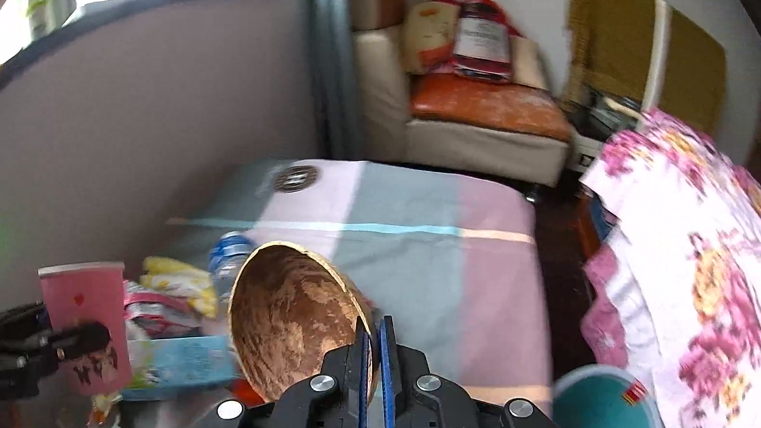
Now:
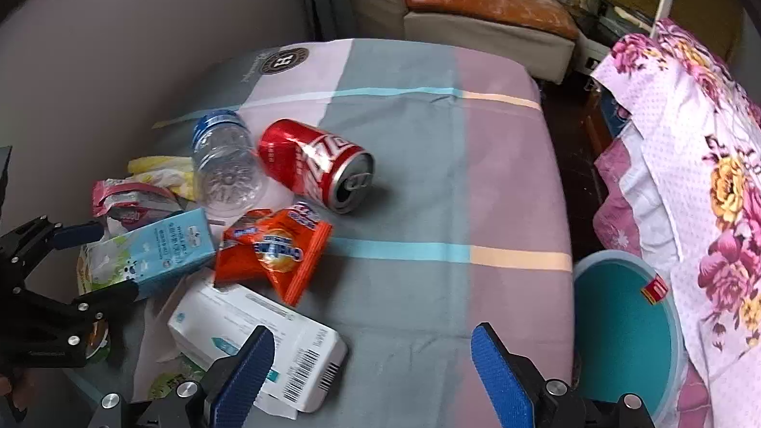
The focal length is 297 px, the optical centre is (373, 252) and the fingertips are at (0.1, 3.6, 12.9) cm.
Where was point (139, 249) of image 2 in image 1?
[163, 357]
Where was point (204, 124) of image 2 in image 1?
[224, 252]
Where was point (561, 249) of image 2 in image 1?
[541, 383]
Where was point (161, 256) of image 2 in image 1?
[184, 369]
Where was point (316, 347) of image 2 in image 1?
out of view
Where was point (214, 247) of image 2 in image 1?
[233, 372]
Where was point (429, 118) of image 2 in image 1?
[430, 260]
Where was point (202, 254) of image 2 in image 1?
[222, 376]
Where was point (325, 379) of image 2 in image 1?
out of view
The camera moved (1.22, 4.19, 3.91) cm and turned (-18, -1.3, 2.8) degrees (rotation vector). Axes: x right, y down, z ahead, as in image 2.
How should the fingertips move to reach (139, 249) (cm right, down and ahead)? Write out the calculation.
Same point in image 1: (163, 357)
Lens distortion: too large to triangulate
Depth by eye: about 18.3 cm
Right of the camera: about -18.7 cm
Down from the camera: about -0.2 cm
From the fingertips = (right, down, depth) - fingertips = (-18.7, -0.2, 18.3) - (0.1, 3.6, 12.9) = (-18.8, -3.8, 5.4) cm
Between the fingers? no
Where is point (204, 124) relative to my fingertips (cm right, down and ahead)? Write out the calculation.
Same point in image 1: (224, 252)
Lens distortion: too large to triangulate
Depth by eye: about 23.4 cm
Right of the camera: about -16.3 cm
Down from the camera: about -12.3 cm
From the fingertips = (right, down, depth) - fingertips = (-16.3, -12.3, 23.4) - (0.1, 3.6, 12.9) = (-16.4, -15.9, 10.5) cm
Between the fingers? no
